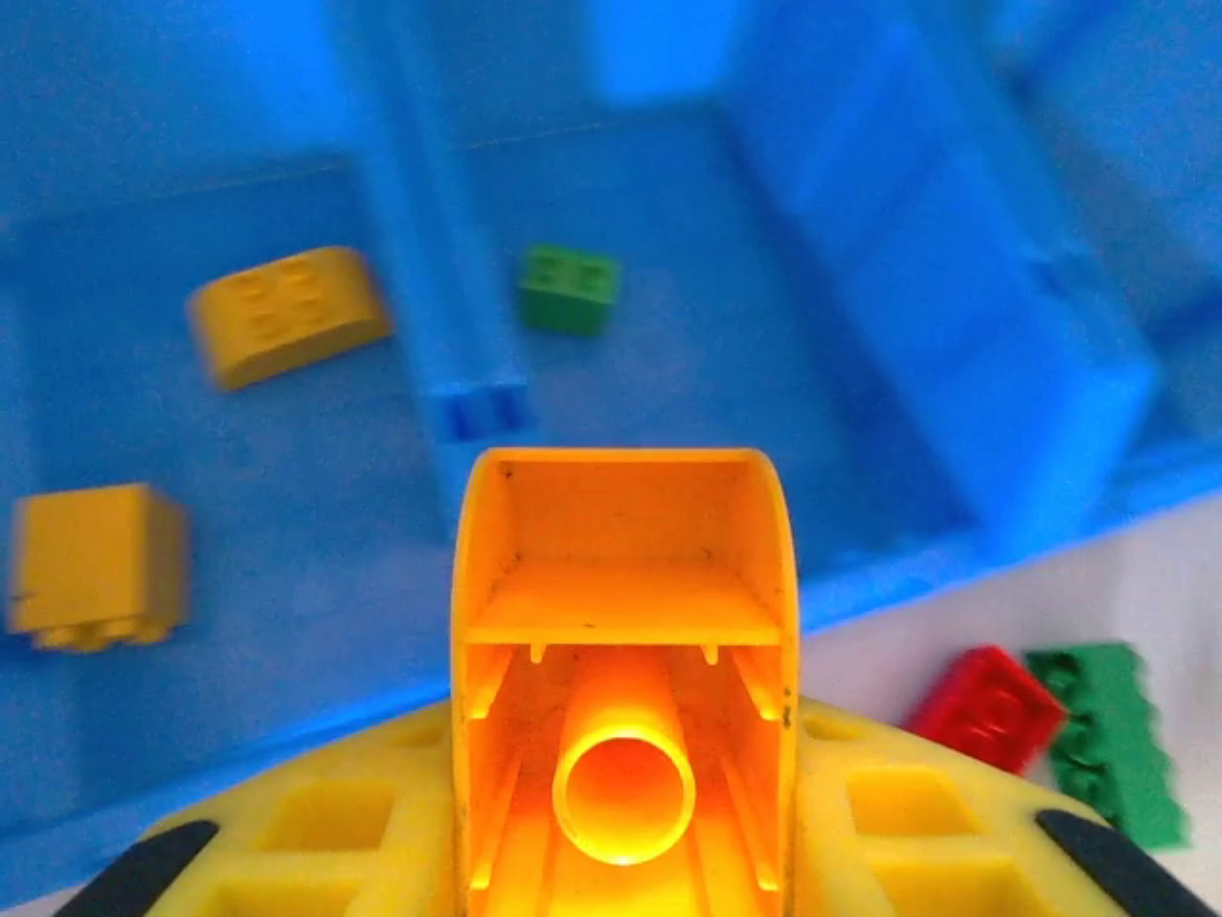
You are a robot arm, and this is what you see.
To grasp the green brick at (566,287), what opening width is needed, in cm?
~3.3 centimetres
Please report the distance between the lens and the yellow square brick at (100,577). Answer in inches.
~8.2 inches
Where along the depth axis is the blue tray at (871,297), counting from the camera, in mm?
~254 millimetres
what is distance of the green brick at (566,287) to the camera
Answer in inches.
~10.4 inches
